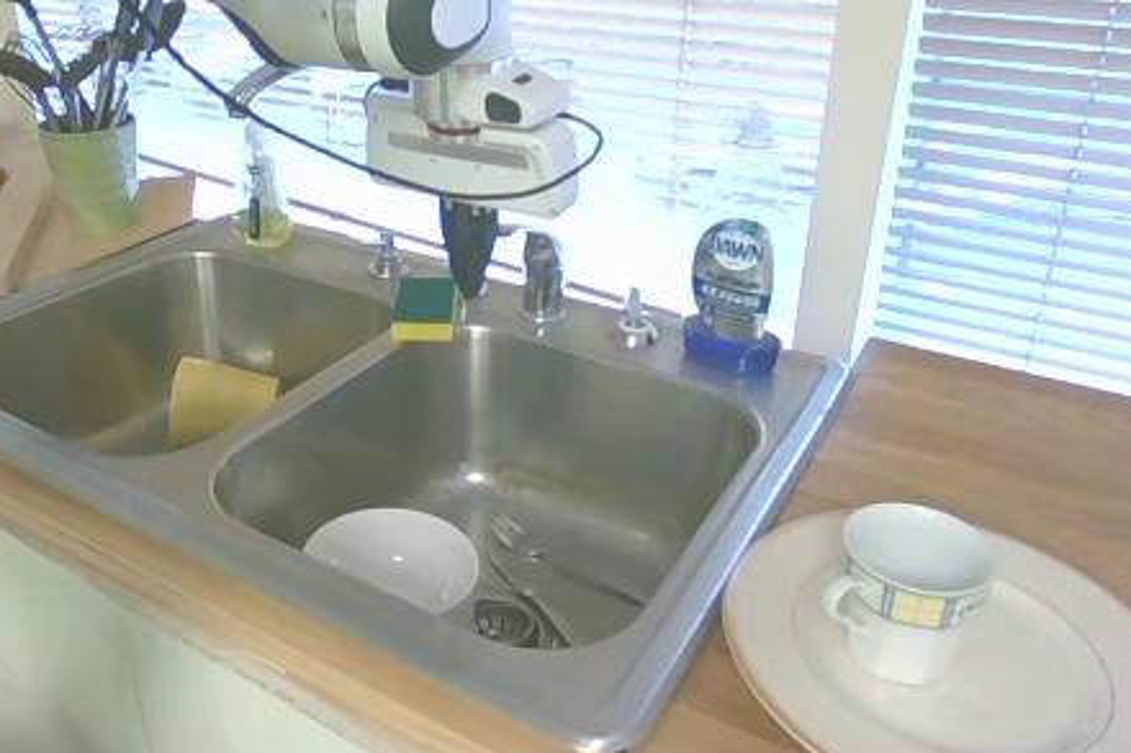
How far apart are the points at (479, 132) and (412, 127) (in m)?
0.069
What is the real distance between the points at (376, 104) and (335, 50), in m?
0.172
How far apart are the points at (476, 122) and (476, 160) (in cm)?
4.6
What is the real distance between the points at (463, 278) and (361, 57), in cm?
25.6
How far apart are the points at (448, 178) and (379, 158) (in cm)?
7.5
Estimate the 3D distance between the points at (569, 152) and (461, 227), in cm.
12.6
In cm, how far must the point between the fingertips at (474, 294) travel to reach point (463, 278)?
2.3
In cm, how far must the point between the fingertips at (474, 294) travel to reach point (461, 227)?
7.1
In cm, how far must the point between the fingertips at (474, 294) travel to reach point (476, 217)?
8.5
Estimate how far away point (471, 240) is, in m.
0.875
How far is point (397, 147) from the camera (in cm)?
87.3
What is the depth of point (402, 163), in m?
0.877
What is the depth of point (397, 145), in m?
0.875
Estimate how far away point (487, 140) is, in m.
0.803
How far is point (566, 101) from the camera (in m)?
0.794
